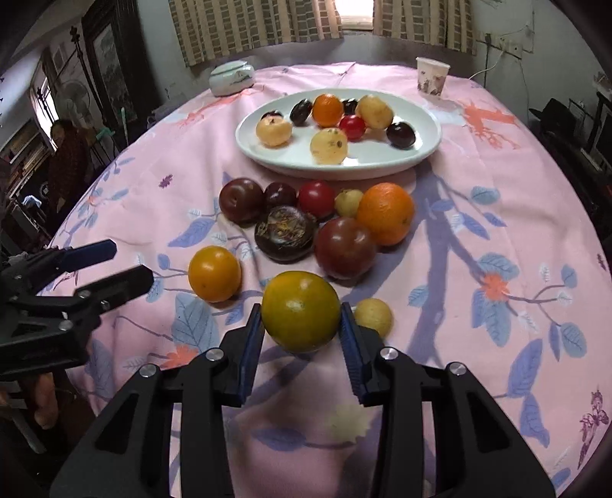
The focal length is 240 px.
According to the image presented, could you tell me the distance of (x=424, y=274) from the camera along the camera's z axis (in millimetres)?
153

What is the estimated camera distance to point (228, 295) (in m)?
0.151

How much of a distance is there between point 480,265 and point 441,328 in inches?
2.60

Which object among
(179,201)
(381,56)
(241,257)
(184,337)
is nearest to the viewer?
(184,337)

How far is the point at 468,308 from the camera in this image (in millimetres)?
129

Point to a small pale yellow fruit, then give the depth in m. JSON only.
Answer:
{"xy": [373, 316], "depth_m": 0.121}

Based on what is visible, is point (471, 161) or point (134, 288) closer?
point (134, 288)

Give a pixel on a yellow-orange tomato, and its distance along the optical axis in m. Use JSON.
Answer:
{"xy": [300, 311], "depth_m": 0.100}

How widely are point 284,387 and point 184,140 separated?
1.394 feet

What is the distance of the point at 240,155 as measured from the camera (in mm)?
276

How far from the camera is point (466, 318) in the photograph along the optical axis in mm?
126

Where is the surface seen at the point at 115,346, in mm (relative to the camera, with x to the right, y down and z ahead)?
(-150, 77, 132)

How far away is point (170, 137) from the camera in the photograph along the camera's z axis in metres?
0.395

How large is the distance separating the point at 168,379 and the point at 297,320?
5.9cm

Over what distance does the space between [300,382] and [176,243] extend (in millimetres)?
170

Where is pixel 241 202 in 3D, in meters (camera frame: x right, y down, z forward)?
(-0.050, -0.039, 0.186)

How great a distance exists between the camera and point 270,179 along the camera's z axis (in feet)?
0.770

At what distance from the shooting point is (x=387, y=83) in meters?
0.421

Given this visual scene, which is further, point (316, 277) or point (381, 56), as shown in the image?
point (381, 56)

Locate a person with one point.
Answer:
[66, 161]
